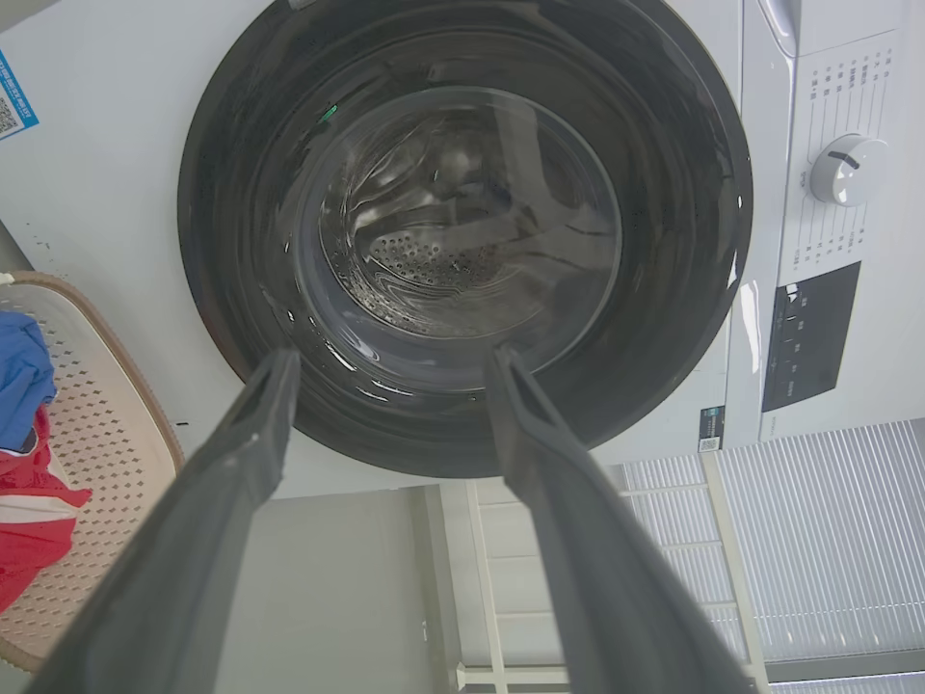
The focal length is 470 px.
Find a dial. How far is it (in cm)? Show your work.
Location: (852, 162)
Opposite edges: (841, 204), (857, 134)
Size in pixels = sqrt((857 - 841)**2 + (204 - 134)**2) = 72 px
Physical size ~ 5.7 cm
Distance from the camera = focal length * physical size / size in pixels = 470 * 5.7 / 72 = 37.2 cm
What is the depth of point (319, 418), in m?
0.527
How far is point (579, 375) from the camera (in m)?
0.479
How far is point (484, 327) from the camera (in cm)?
53.7
